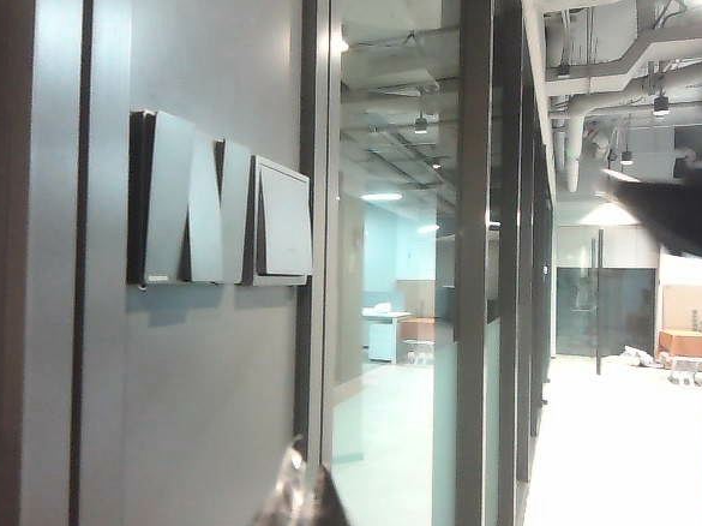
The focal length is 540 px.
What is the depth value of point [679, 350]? Approx. 371.4 centimetres.
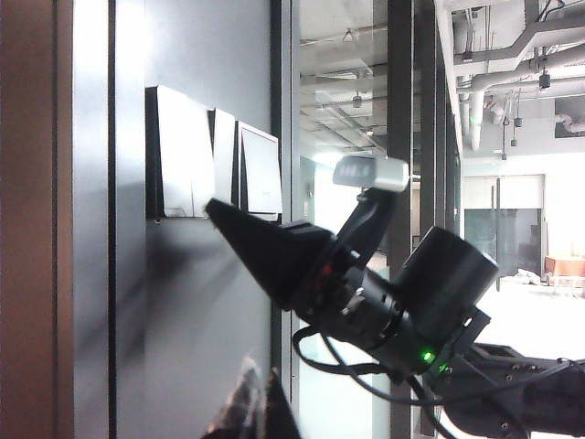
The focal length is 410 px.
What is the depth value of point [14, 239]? Approx. 20.1 centimetres.
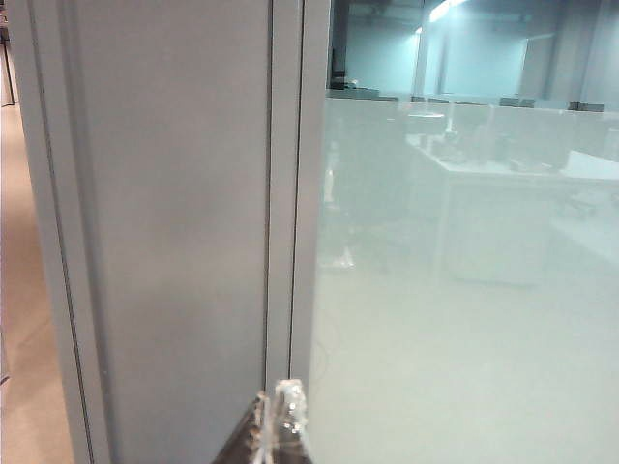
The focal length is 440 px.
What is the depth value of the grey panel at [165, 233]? Approx. 48.3 centimetres.
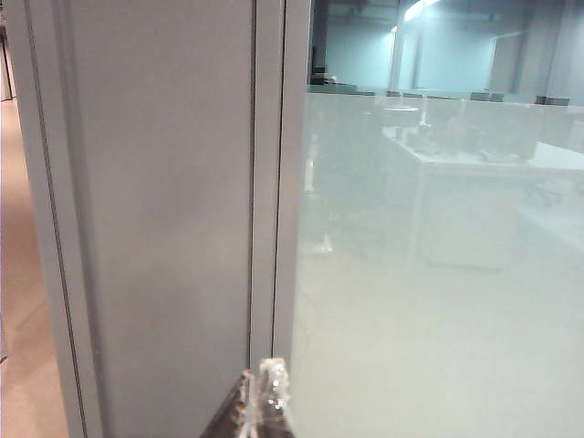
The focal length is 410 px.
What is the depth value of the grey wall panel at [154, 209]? Approx. 47.9 centimetres.
